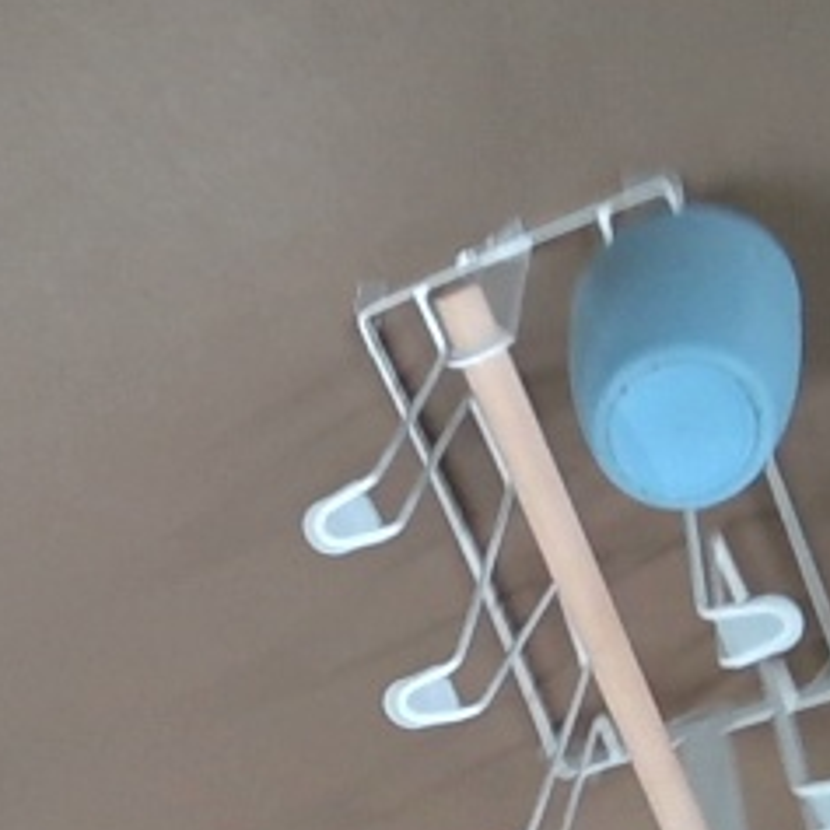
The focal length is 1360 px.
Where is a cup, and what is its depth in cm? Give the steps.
Location: (688, 358)
Endpoints: (569, 357), (800, 357)
Apparent size = 800 - 569 = 231 px
Physical size ≈ 7.0 cm
Distance from the camera = focal length · physical size / apparent size = 1360 · 7.0 / 231 = 41.2 cm
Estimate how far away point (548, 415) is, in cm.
56.3
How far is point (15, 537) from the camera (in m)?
0.633
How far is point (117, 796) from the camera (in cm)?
67.9
